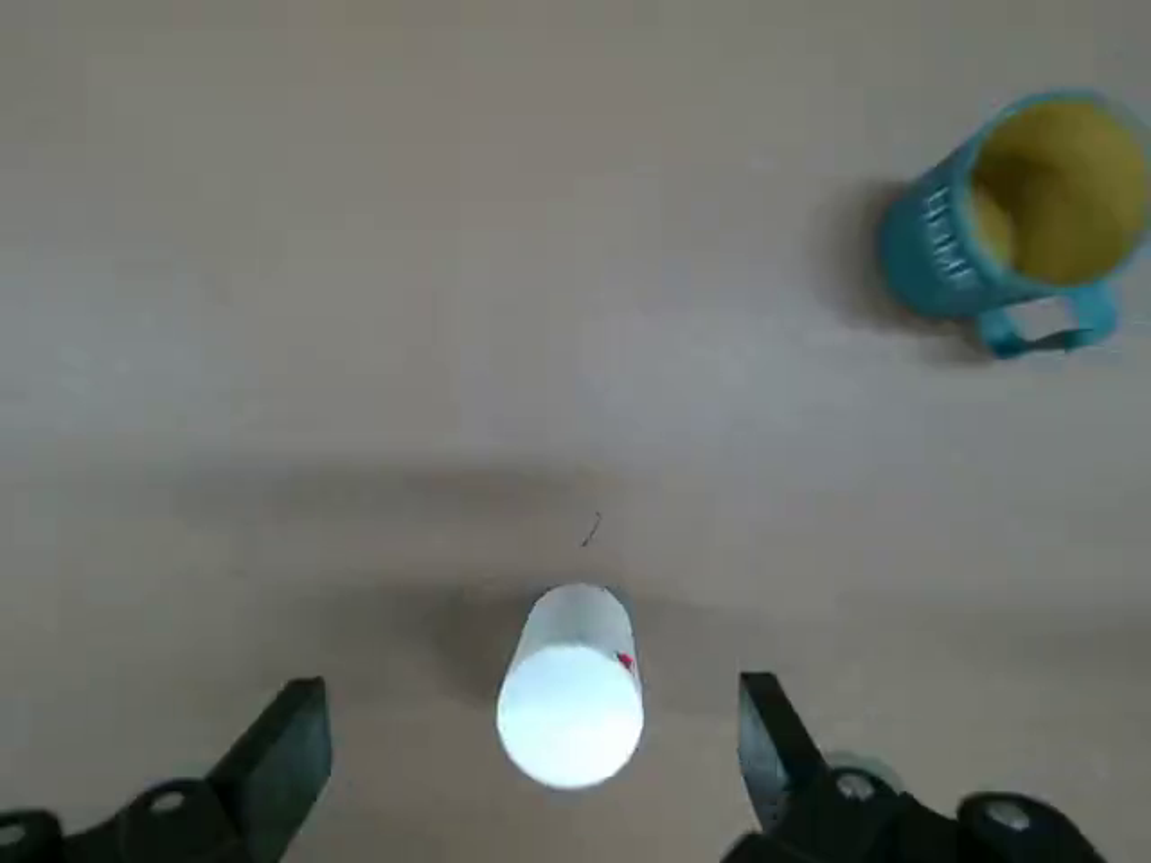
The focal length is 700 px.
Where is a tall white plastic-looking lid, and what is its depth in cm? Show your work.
Location: (571, 716)
Edges: (500, 685), (641, 685)
Apparent size = 641 - 500 = 141 px
Actual size ≈ 5.6 cm
Distance = focal length * actual size / apparent size = 700 * 5.6 / 141 = 27.8 cm
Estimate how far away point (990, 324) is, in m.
0.351
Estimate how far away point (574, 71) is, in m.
0.379
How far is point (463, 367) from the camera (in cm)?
38.4
